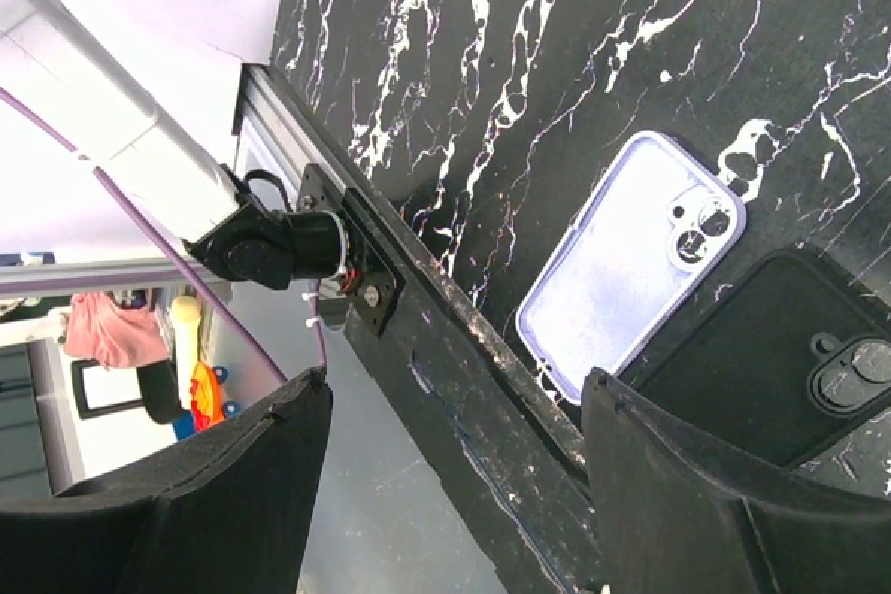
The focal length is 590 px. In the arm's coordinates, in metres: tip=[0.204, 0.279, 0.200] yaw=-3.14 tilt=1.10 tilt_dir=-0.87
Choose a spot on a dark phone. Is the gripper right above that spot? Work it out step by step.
Dark phone: at (796, 358)
Where the gripper would land: (769, 317)
Offset right in the image ~ 0.012 m
Offset up in the image ~ -0.017 m
Image right, in the arm's axes = (cos(yaw), sin(yaw)) = (cos(-3.14), sin(-3.14)) = (-1.000, -0.002)
Image up, in the arm's axes = (-sin(yaw), cos(yaw)) = (0.002, -1.000)
Move = offset right * image right + offset up * image up = 0.012 * (-1.000, -0.002) + (-0.017) * (0.002, -1.000) = (-0.012, 0.017) m
Target = tip + move = (0.204, 0.279) + (-0.012, 0.017) = (0.192, 0.296) m
Distance to move = sqrt((-0.012)**2 + 0.017**2) = 0.021 m
Lined up (within 0.02 m)? 0.021 >= 0.02, so no
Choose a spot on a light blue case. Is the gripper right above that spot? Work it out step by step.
Light blue case: at (660, 220)
Where the gripper would land: (769, 317)
Offset right in the image ~ -0.058 m
Offset up in the image ~ 0.044 m
Image right, in the arm's axes = (cos(yaw), sin(yaw)) = (cos(-3.14), sin(-3.14)) = (-1.000, -0.002)
Image up, in the arm's axes = (-sin(yaw), cos(yaw)) = (0.002, -1.000)
Move = offset right * image right + offset up * image up = -0.058 * (-1.000, -0.002) + 0.044 * (0.002, -1.000) = (0.058, -0.044) m
Target = tip + move = (0.204, 0.279) + (0.058, -0.044) = (0.262, 0.235) m
Distance to move = sqrt(0.058**2 + (-0.044)**2) = 0.073 m
Lined up (within 0.02 m)? 0.073 >= 0.02, so no
